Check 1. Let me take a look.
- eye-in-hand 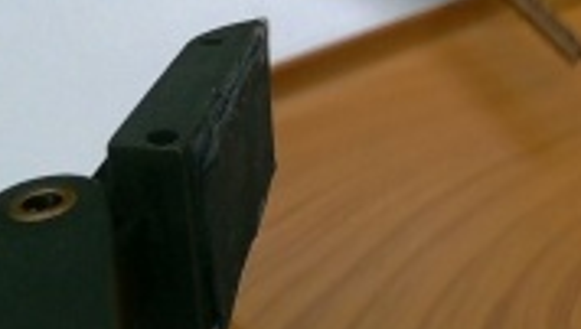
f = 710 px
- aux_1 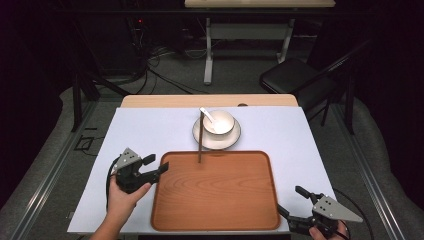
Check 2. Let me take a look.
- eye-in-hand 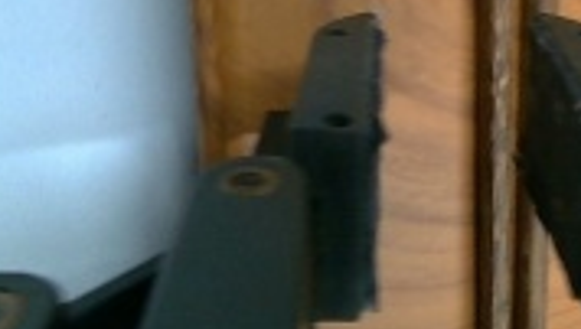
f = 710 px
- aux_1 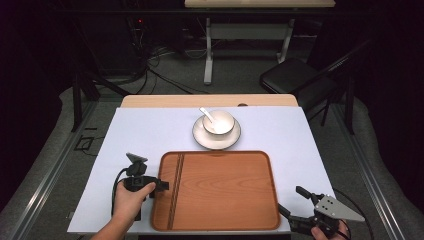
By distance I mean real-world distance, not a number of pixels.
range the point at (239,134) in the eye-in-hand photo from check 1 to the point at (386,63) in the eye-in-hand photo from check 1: 16.7 cm
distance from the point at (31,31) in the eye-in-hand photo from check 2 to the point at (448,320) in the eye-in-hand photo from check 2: 9.0 cm
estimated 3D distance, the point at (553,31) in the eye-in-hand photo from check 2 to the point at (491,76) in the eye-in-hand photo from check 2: 3.5 cm
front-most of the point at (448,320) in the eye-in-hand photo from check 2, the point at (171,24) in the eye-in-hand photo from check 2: the point at (171,24) in the eye-in-hand photo from check 2
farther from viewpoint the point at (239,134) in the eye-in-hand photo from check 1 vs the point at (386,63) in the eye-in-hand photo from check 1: the point at (386,63) in the eye-in-hand photo from check 1
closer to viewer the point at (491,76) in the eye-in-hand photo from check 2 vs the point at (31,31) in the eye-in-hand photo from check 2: the point at (31,31) in the eye-in-hand photo from check 2
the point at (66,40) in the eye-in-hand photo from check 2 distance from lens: 10.3 cm
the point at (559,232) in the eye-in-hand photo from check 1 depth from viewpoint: 21.2 cm
